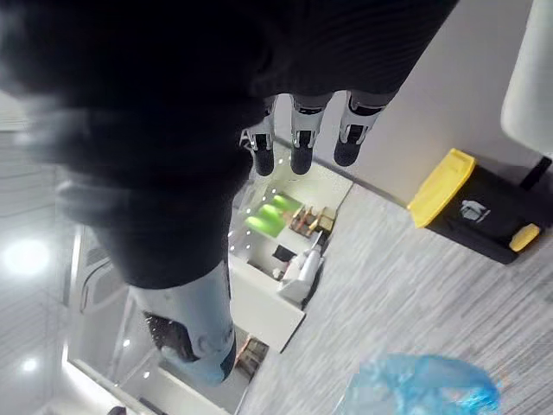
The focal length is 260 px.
Input: Between the spot at pixel column 313, row 105 and the spot at pixel column 438, row 299, what's closest to the camera?
Output: The spot at pixel column 313, row 105
Input: What margin of depth does the spot at pixel column 409, row 201 have over the spot at pixel column 520, row 99? A rough figure will do. Say it as you would aloud.
Output: Seventy-one centimetres
Input: Depth to the spot at pixel column 208, row 292, please. A rough figure will do. Say it as you would aloud.
Output: Six centimetres
Input: Distance from camera to the spot at pixel column 287, row 68: does it exceed 9.7 centimetres?
Output: No
Input: Work out how far the spot at pixel column 276, row 29 is from the camera's viewpoint. A rough figure will do. Say it as you would aloud.
Output: Five centimetres
